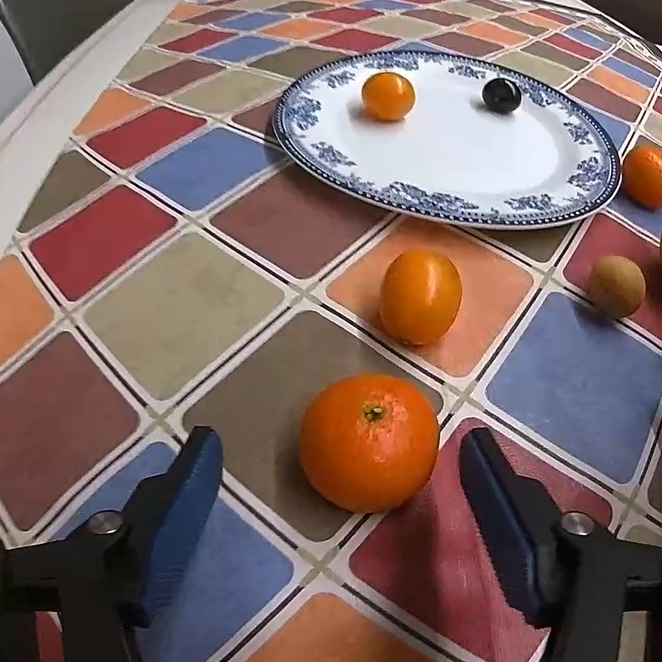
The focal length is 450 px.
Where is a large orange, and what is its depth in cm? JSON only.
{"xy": [370, 442], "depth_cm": 11.6}
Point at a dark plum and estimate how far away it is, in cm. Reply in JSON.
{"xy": [502, 96], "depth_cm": 26.6}
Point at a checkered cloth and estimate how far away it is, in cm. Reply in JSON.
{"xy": [213, 291], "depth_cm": 18.6}
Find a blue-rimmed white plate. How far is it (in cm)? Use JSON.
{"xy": [449, 166], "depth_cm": 23.3}
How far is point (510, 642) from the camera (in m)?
0.104
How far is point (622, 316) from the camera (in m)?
0.167
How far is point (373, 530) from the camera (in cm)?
12.8
